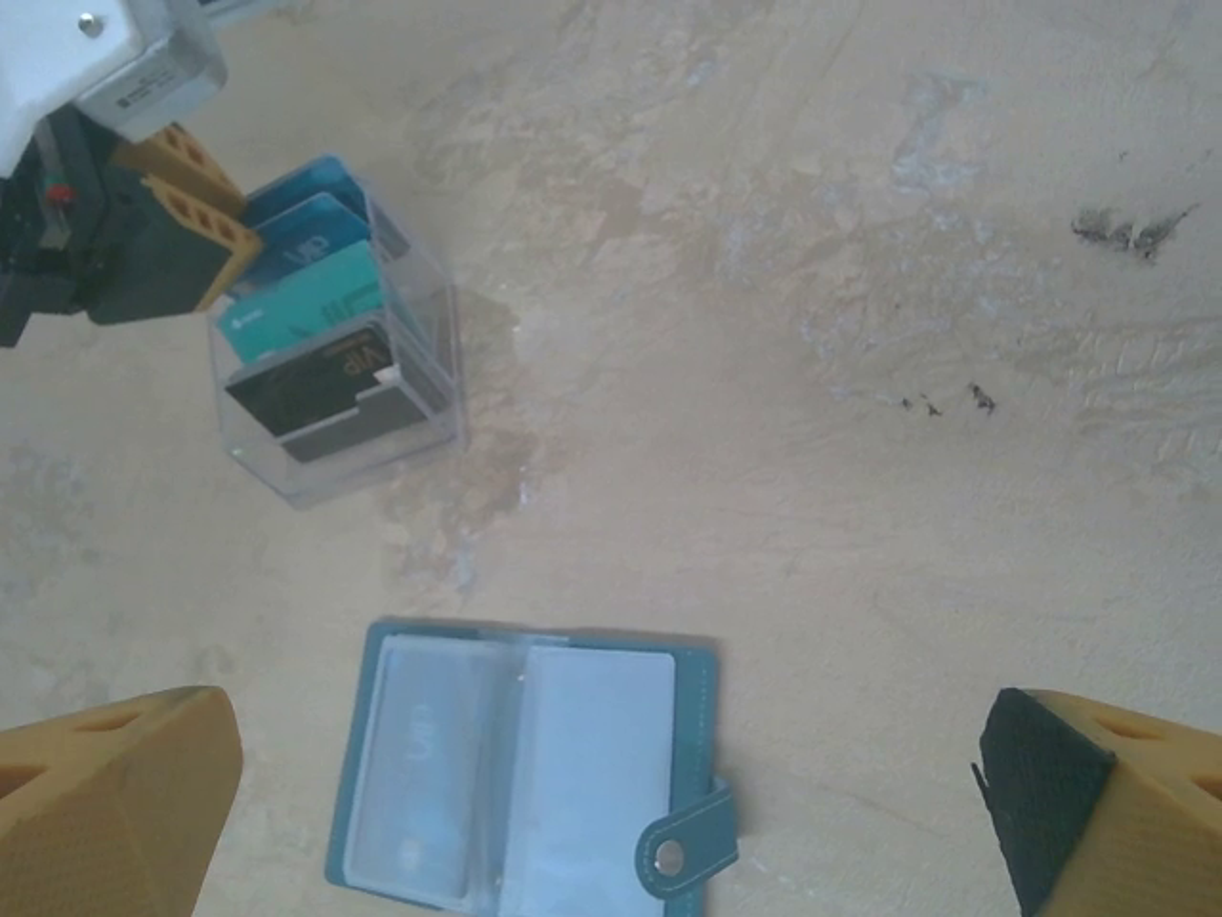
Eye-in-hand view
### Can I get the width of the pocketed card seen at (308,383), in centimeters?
Around 3.6 centimeters, I'd say.

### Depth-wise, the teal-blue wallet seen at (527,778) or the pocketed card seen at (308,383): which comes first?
Pretty sure it's the teal-blue wallet.

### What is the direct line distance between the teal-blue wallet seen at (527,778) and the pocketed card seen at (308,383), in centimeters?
About 19.5 centimeters apart.

